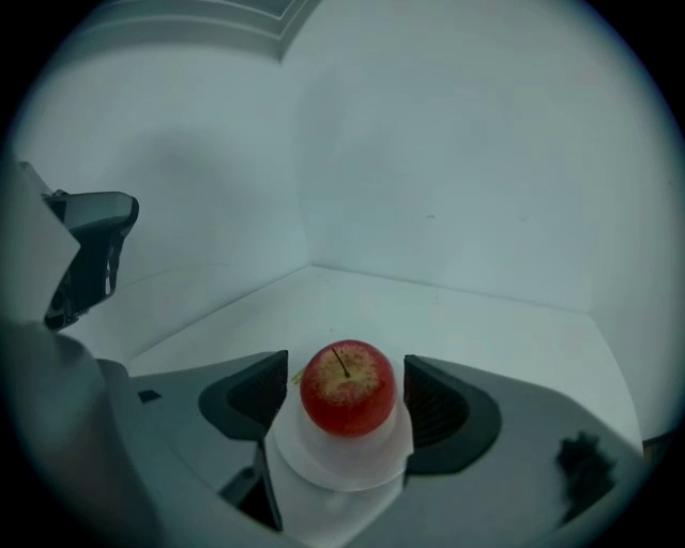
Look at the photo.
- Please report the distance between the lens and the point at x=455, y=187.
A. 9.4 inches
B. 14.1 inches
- A. 9.4 inches
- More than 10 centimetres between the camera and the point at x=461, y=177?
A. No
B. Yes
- B. Yes
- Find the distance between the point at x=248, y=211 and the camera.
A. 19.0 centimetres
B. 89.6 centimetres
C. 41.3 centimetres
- C. 41.3 centimetres
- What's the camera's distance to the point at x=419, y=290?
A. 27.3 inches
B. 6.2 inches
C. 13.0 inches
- C. 13.0 inches
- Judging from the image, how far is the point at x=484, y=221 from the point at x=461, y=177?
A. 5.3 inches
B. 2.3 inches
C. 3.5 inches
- C. 3.5 inches
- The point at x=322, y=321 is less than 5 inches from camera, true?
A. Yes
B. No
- B. No
